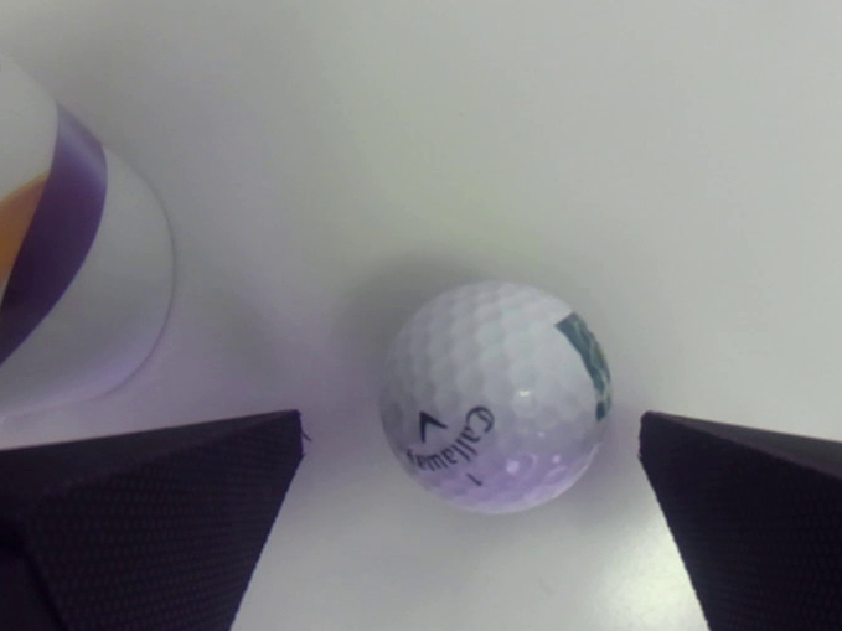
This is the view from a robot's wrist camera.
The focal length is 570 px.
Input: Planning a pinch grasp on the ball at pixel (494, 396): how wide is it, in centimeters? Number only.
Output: 4.1
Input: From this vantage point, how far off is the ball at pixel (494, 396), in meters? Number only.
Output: 0.092
